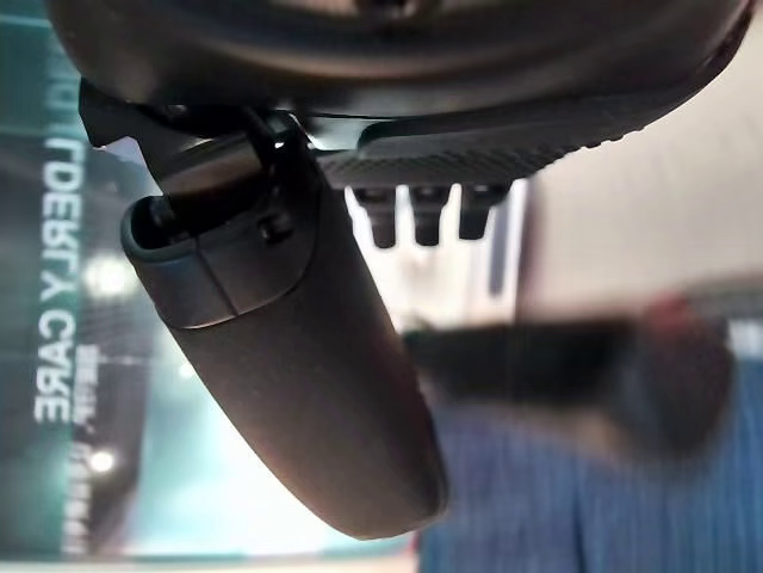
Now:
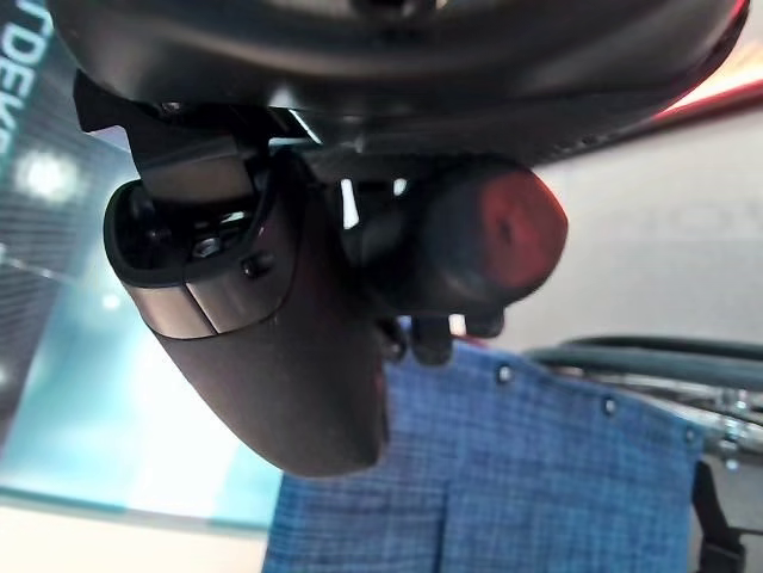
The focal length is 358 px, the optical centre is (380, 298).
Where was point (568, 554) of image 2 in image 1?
[708, 501]
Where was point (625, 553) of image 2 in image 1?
out of view
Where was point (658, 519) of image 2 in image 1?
out of view
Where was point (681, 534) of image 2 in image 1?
out of view
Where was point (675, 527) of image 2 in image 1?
out of view
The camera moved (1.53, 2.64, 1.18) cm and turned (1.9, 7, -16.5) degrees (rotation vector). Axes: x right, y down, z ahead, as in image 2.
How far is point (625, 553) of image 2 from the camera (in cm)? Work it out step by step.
In image 1: out of view, so can't triangulate
Depth ≈ 31.7 cm
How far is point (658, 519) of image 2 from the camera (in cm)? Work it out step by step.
In image 1: out of view, so can't triangulate
Depth ≈ 34.5 cm
